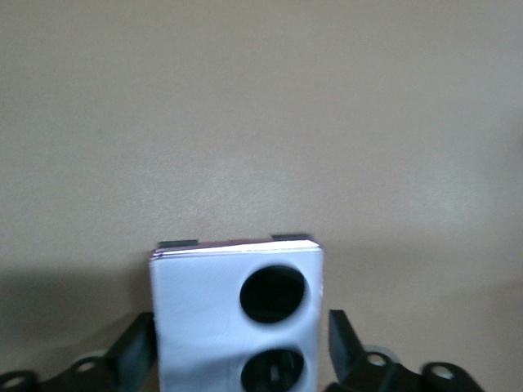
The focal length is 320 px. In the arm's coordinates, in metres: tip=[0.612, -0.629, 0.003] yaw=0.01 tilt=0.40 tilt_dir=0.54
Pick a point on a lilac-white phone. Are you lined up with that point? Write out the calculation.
Lilac-white phone: at (235, 315)
Where the gripper would land: (244, 319)
Error right in the picture ≈ -0.013 m
Error up in the picture ≈ 0.009 m
Picture right, in the arm's axes = (cos(yaw), sin(yaw)) = (cos(0.01), sin(0.01)) = (1.000, 0.010)
Picture up, in the arm's axes = (-sin(yaw), cos(yaw)) = (-0.010, 1.000)
Move = error right × picture right + error up × picture up = -0.013 × (1.000, 0.010) + 0.009 × (-0.010, 1.000) = (-0.013, 0.009) m
New position = tip + move = (0.612, -0.629) + (-0.013, 0.009) = (0.599, -0.620) m
Distance to move = √((-0.013)² + 0.009²) = 0.016 m
Lined up (within 0.02 m)? 0.016 < 0.02, so yes
